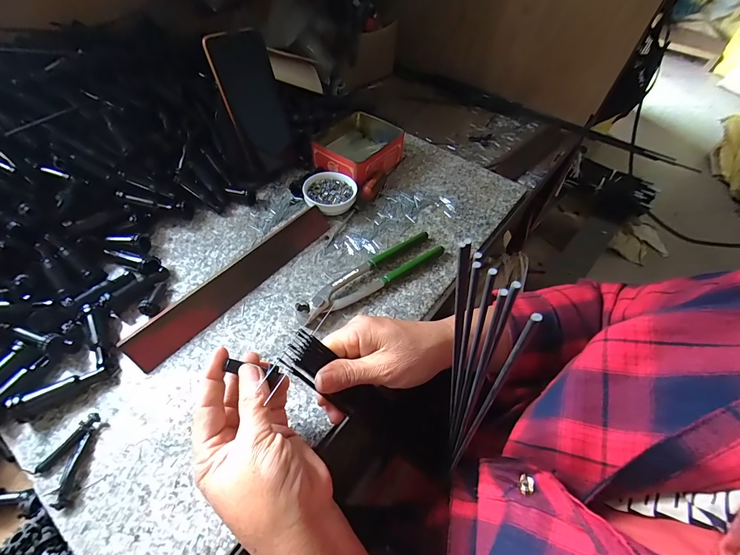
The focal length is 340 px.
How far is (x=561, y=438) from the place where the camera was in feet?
0.733

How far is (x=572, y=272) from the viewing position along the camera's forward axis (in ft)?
4.473

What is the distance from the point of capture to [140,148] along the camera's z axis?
0.444m

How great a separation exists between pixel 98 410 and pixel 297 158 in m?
0.410

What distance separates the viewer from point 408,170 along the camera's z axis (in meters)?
0.552

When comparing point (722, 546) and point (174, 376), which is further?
point (174, 376)

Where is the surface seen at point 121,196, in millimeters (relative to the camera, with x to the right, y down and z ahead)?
(-310, -101, 421)

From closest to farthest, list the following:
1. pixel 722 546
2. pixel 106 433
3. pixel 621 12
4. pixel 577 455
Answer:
pixel 722 546
pixel 577 455
pixel 106 433
pixel 621 12

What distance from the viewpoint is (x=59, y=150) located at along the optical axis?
0.391 metres

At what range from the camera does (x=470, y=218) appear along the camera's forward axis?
486mm

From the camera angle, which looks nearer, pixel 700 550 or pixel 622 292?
pixel 700 550

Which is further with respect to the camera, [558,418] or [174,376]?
[174,376]

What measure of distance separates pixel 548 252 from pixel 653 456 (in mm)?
1495

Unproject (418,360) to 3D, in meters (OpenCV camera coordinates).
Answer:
(0.038, 0.065, 0.264)

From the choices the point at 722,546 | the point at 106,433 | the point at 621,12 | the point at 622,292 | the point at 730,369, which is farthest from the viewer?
the point at 621,12

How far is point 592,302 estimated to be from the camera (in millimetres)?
333

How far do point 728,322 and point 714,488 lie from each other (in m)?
0.094

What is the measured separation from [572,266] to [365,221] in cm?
129.7

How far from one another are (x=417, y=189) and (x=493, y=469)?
1.271ft

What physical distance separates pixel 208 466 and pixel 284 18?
2.410ft

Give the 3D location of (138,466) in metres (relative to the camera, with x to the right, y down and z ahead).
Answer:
(-0.187, 0.153, 0.273)

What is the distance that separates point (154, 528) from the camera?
25.0 cm

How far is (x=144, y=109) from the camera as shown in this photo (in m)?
0.449
